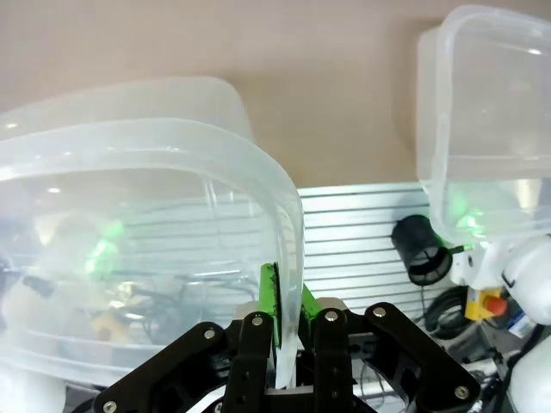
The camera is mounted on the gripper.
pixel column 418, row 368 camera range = 83 mm
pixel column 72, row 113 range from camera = 295 mm
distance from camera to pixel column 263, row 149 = 321 mm
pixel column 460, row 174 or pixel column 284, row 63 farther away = Pixel column 460, row 174
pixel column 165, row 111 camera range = 300 mm
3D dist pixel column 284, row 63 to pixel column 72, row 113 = 245 mm
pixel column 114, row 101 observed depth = 292 mm
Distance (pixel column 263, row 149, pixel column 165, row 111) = 111 mm
